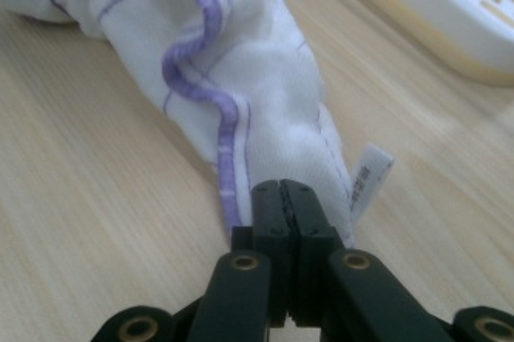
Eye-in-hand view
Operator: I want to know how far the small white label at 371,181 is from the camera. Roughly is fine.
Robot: Roughly 9 cm
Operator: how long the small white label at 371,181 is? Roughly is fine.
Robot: Roughly 2 cm
